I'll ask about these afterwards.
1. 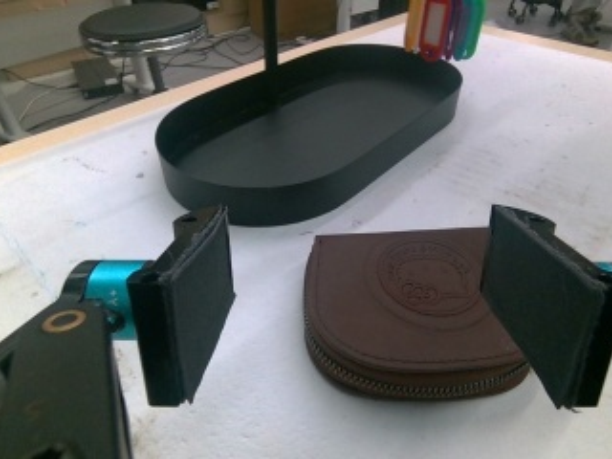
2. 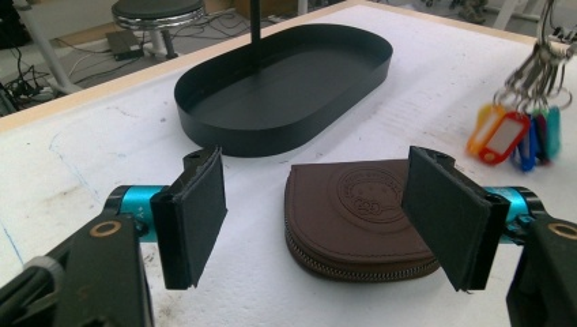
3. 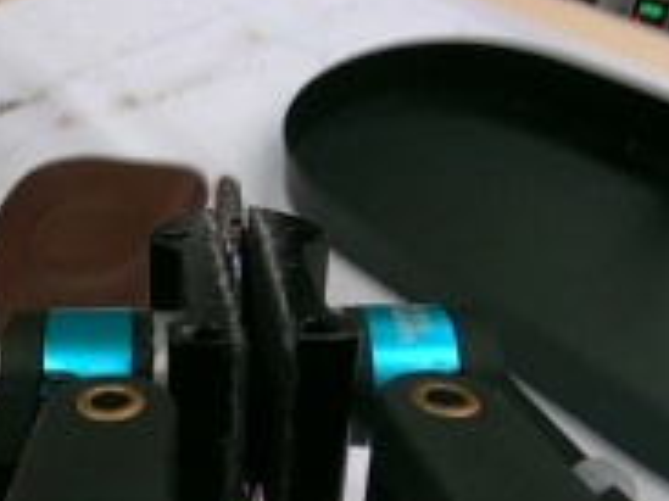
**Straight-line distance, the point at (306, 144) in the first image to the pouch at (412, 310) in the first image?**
Around 19.5 cm

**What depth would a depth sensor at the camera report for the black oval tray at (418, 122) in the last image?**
Around 42.8 cm

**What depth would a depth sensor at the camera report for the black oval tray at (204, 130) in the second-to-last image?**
Around 25.2 cm

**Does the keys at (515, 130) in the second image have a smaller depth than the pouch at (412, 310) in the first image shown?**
No

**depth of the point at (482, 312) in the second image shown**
Around 16.6 cm

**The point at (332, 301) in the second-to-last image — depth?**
Around 16.9 cm

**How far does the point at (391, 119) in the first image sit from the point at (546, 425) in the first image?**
Around 27.3 cm

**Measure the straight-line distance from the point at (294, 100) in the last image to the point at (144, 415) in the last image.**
Around 33.2 cm

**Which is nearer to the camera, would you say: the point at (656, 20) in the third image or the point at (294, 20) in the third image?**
The point at (294, 20) in the third image

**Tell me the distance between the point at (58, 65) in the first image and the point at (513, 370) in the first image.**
Around 246.6 cm

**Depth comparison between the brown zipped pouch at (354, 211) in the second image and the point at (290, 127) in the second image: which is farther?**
The point at (290, 127) in the second image

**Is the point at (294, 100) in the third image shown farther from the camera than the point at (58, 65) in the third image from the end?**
No

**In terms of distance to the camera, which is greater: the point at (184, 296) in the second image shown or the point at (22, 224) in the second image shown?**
The point at (22, 224) in the second image shown

